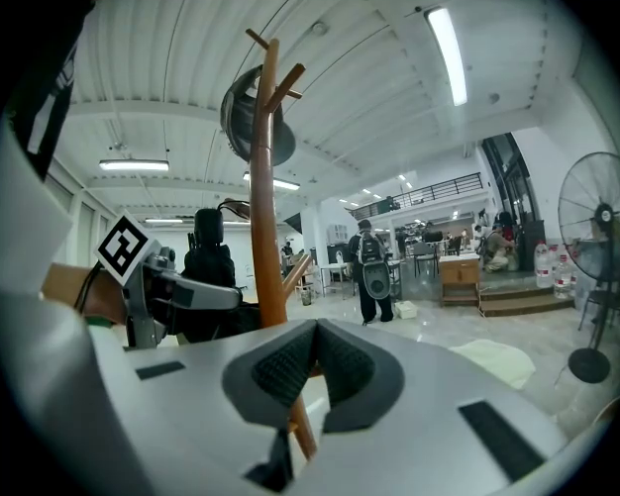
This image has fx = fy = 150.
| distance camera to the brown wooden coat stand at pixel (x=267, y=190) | 0.6 ft |
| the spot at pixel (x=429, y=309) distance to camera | 6.1 ft |
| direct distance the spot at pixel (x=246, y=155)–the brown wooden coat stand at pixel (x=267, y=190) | 0.3 ft |
